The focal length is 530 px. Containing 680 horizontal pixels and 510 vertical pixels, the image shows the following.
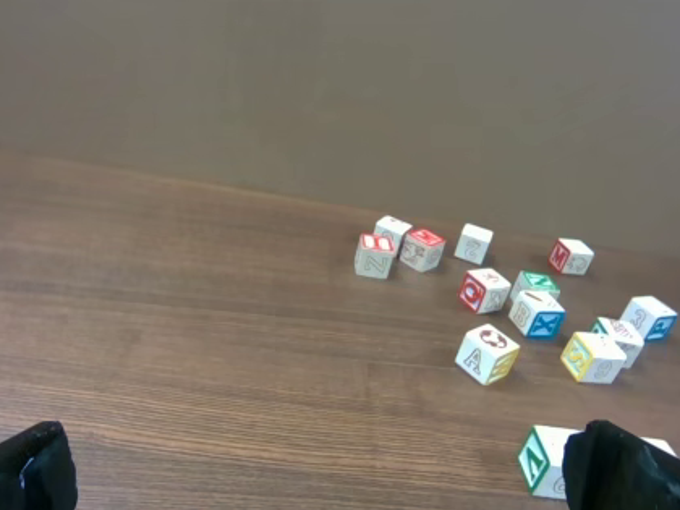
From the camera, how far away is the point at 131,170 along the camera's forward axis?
59.9 cm

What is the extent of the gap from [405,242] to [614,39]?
12.16 inches

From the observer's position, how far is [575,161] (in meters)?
0.62

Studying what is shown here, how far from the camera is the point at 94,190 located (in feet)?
1.77

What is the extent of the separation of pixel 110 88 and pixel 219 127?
12.1 centimetres

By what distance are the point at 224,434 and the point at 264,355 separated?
0.250 feet

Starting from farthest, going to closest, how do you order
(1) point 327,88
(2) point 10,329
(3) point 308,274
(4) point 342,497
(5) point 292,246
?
(1) point 327,88, (5) point 292,246, (3) point 308,274, (2) point 10,329, (4) point 342,497

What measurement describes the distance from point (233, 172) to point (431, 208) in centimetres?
23.9

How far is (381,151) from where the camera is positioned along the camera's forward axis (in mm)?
606

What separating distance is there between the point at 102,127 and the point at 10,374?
1.153ft

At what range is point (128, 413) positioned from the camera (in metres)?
0.30

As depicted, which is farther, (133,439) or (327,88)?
(327,88)

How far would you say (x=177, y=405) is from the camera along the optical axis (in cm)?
31.4

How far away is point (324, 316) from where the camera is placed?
0.42 m

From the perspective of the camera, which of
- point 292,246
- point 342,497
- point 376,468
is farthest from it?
point 292,246

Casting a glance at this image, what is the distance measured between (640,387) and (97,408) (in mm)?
399

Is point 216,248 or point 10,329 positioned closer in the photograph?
point 10,329

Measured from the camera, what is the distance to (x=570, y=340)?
0.42 meters

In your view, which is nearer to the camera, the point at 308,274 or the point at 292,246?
the point at 308,274

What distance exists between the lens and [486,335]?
1.280ft

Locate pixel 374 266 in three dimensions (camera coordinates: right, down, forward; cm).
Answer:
(3.2, 1.1, 48.8)

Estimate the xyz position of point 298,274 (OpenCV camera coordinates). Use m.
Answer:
(-0.037, 0.017, 0.471)

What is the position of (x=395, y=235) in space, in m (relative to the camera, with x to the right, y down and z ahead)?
(0.055, -0.019, 0.525)
